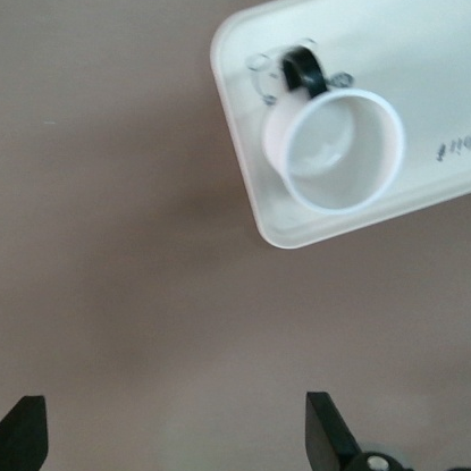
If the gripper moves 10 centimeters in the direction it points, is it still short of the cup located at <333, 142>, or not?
Yes.
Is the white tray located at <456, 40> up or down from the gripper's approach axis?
Up.
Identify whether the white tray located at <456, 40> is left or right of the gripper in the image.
Right.
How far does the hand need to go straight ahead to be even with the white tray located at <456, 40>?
Approx. 24 centimeters.
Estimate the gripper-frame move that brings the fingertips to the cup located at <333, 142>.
13 centimeters right, 13 centimeters up, 26 centimeters forward.
